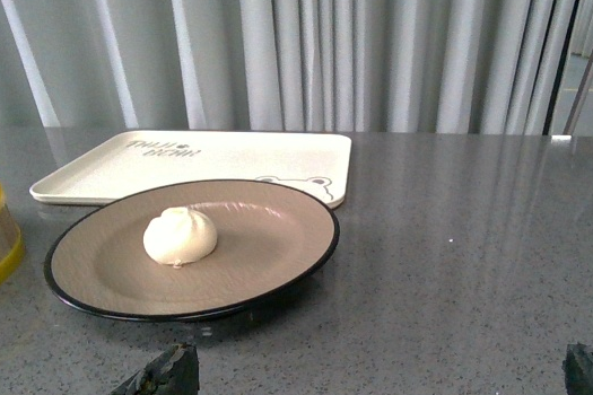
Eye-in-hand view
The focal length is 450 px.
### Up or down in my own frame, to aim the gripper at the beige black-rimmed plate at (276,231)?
Down.

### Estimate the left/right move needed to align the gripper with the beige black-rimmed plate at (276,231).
Left 6.3cm.

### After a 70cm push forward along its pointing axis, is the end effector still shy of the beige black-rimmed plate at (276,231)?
No.

